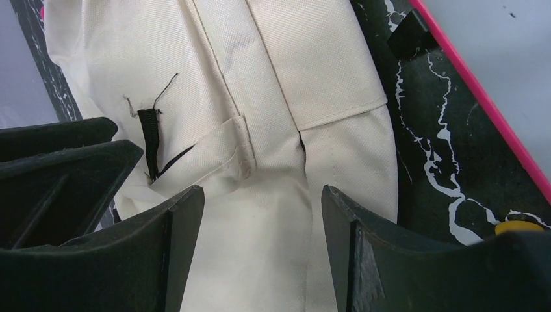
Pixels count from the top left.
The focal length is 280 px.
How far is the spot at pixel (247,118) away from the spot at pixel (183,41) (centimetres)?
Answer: Around 5.8 centimeters, point to point.
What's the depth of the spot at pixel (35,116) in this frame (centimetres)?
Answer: I'd estimate 61.8 centimeters.
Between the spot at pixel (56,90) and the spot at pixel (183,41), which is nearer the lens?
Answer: The spot at pixel (183,41), it seems.
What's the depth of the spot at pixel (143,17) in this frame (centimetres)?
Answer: It's about 17.3 centimeters away.
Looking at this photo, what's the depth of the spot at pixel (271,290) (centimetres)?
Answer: Approximately 20.5 centimeters.
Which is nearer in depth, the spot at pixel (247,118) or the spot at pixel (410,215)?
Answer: The spot at pixel (247,118) is closer to the camera.
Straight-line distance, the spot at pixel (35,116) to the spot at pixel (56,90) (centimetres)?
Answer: Approximately 12.1 centimeters.
